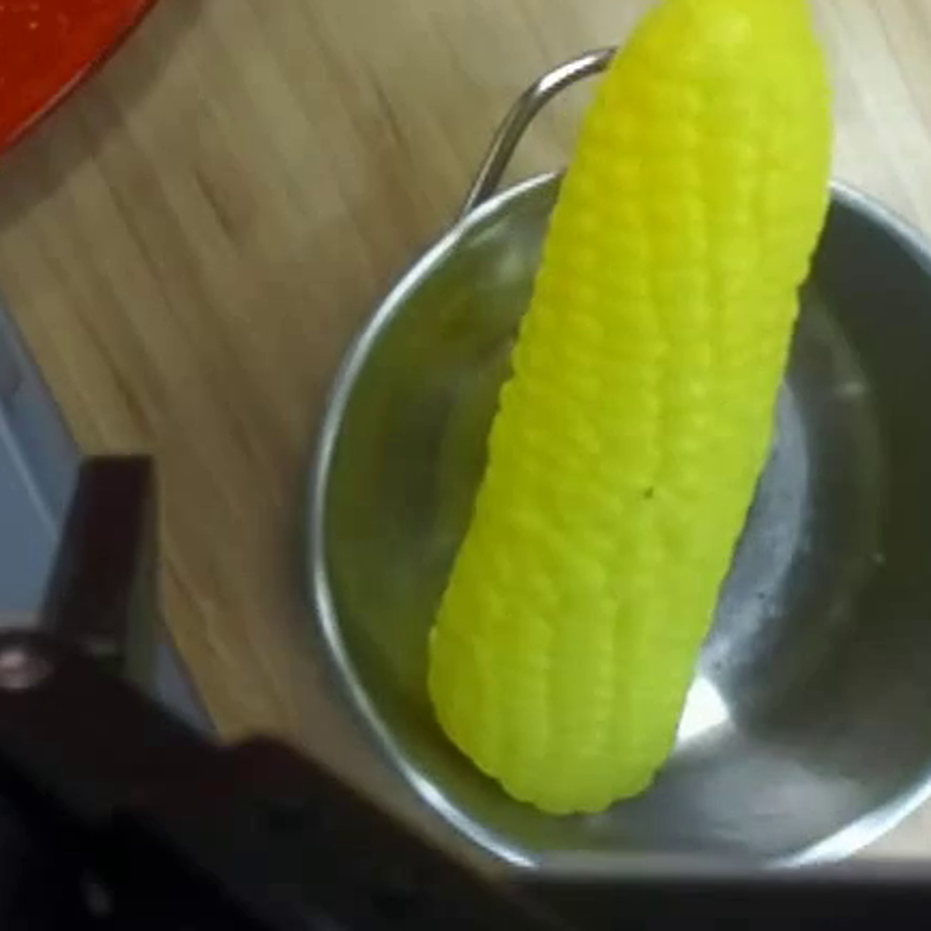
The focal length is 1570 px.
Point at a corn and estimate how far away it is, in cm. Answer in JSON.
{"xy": [651, 352], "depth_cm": 21.8}
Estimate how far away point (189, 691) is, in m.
0.28
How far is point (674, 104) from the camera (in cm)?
20.8
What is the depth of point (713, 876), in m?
0.10
